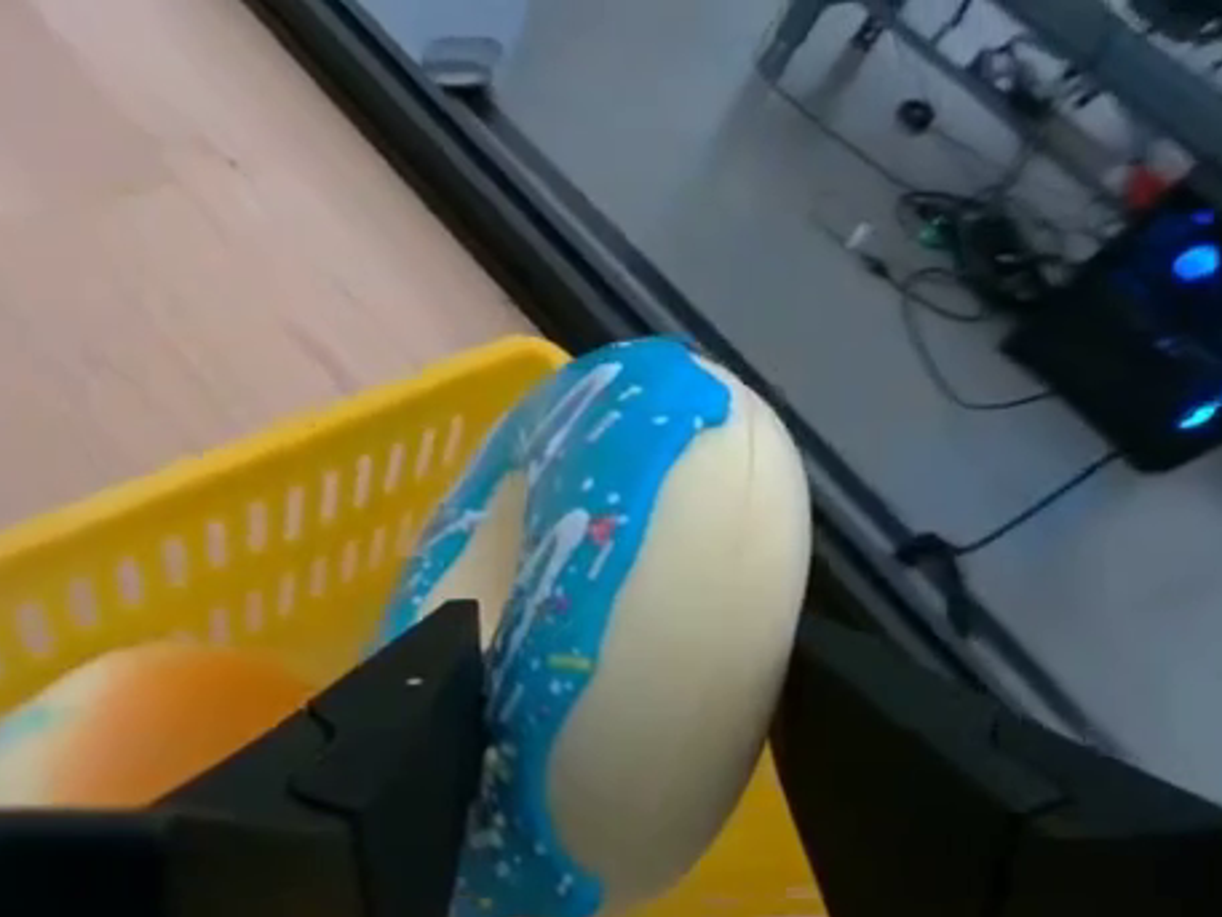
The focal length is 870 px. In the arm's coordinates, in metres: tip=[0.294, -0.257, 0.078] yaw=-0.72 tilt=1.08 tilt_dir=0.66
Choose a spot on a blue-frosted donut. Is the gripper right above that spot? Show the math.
Blue-frosted donut: at (627, 629)
Where the gripper would land: (618, 633)
Error right in the picture ≈ -0.009 m
Error up in the picture ≈ -0.012 m
Picture right, in the arm's axes = (cos(yaw), sin(yaw)) = (cos(-0.72), sin(-0.72)) = (0.752, -0.659)
Picture up, in the arm's axes = (-sin(yaw), cos(yaw)) = (0.659, 0.752)
Move = error right · picture right + error up · picture up = -0.009 · (0.752, -0.659) + (-0.012) · (0.659, 0.752) = (-0.015, -0.003) m
New position = tip + move = (0.294, -0.257) + (-0.015, -0.003) = (0.279, -0.260) m
Distance to move = √((-0.015)² + (-0.003)²) = 0.015 m
Lined up (within 0.02 m)? 0.015 < 0.02, so yes
